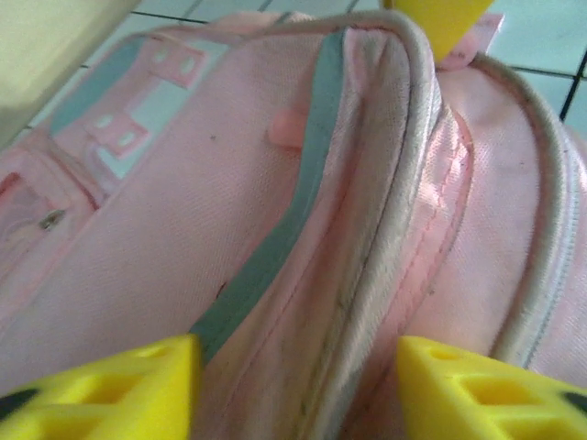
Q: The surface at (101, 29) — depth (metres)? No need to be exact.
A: 0.48 metres
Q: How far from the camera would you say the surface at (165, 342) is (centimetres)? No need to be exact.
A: 8 centimetres
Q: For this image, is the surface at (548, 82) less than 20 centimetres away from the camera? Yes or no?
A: no
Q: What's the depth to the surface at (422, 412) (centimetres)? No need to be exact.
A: 8 centimetres
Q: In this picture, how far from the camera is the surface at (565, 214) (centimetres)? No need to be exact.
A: 9 centimetres
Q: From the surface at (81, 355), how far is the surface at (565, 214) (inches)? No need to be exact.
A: 6 inches
